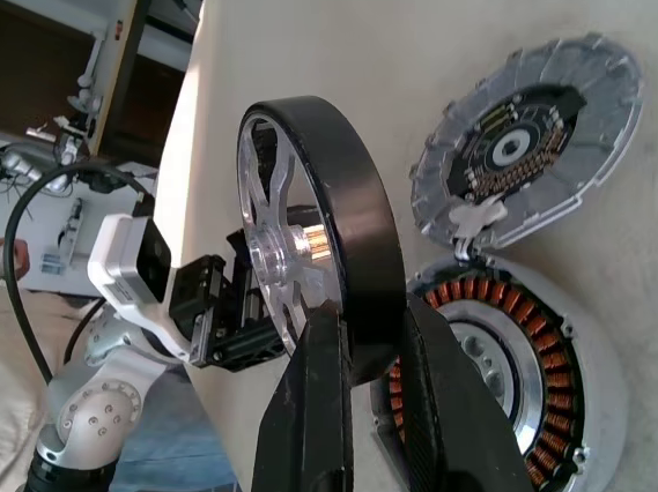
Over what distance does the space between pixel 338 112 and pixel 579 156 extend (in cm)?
8.7

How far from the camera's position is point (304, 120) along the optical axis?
99mm

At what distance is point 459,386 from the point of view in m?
0.071

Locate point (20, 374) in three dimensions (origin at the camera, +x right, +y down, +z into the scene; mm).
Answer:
(-412, 172, 587)

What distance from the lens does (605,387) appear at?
132 millimetres

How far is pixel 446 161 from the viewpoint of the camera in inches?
7.61

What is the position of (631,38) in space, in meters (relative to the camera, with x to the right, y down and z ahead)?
(0.106, -0.073, 0.160)

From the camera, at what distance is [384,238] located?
0.089 metres

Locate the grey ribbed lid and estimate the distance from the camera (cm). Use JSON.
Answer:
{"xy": [527, 140], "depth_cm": 16.5}

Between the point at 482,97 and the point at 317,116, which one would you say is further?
the point at 482,97

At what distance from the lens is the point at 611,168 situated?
0.134 meters

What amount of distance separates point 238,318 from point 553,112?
0.204 m

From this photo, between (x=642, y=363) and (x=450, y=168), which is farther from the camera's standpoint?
(x=450, y=168)

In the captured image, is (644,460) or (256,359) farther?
(256,359)

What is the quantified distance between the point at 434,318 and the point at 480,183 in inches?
4.00

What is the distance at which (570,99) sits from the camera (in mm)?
155

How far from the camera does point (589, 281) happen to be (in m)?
0.157

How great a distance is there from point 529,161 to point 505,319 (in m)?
0.056

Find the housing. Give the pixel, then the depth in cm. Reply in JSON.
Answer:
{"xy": [504, 371], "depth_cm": 14.5}

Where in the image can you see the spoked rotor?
[297, 214]
